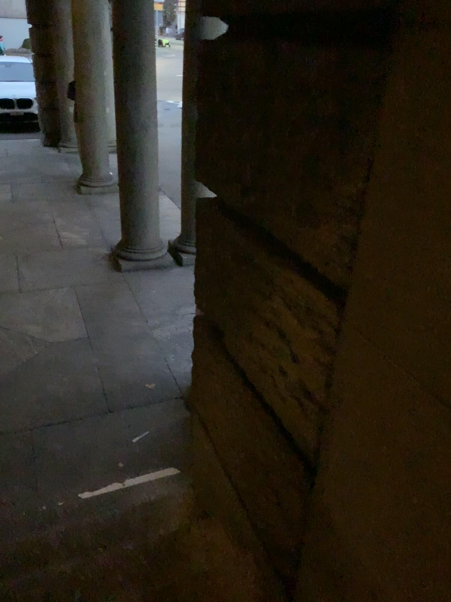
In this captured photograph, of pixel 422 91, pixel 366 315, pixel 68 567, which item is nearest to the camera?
pixel 422 91

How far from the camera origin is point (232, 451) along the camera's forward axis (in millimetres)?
1815

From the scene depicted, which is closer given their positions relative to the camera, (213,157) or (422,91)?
(422,91)

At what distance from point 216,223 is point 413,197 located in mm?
1004

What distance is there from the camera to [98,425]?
10.4 ft

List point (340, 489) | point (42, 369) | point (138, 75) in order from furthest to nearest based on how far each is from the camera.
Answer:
point (138, 75) > point (42, 369) > point (340, 489)

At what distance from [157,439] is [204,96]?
2.14 m

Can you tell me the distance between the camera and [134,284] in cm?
497

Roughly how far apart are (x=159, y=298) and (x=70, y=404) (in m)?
1.59

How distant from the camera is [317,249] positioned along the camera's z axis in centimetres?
111

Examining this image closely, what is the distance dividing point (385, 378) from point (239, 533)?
1297mm

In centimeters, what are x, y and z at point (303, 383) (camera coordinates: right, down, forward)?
(20, 22, 125)

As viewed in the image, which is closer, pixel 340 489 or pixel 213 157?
pixel 340 489

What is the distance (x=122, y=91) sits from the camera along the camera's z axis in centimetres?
476

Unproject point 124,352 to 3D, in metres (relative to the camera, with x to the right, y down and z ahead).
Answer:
(-0.79, 0.46, 3.92)

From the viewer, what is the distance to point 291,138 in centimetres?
115

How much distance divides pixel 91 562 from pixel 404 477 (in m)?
1.46

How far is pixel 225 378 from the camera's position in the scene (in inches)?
69.9

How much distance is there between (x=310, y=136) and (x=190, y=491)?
181 centimetres

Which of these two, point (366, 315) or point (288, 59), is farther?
point (288, 59)

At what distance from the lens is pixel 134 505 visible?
2342mm

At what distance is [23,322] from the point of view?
14.0 ft

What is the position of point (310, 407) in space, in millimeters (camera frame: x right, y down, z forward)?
(211, 277, 1227)
